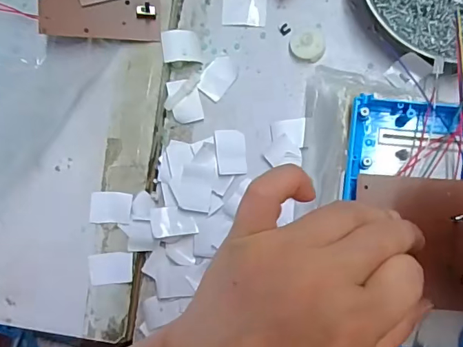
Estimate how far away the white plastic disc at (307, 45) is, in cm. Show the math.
Edge pixels: (288, 45), (325, 45)
Physical size ≈ 2.5 cm
Size in pixels = 325 - 288 = 37 px
Focal length ≈ 440 px
Depth = focal length × physical size / size in pixels = 440 × 2.5 / 37 = 29.7 cm
